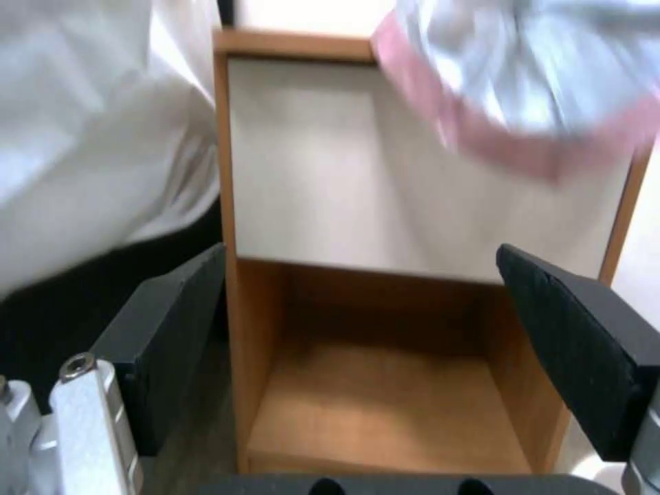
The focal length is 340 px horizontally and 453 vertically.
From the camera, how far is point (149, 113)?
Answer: 28.2cm
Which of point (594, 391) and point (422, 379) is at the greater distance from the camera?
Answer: point (422, 379)
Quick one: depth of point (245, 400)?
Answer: 43.1cm
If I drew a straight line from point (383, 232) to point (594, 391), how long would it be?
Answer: 25.4cm
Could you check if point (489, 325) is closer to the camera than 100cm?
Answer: yes
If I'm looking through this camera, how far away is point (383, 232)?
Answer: 33.4cm
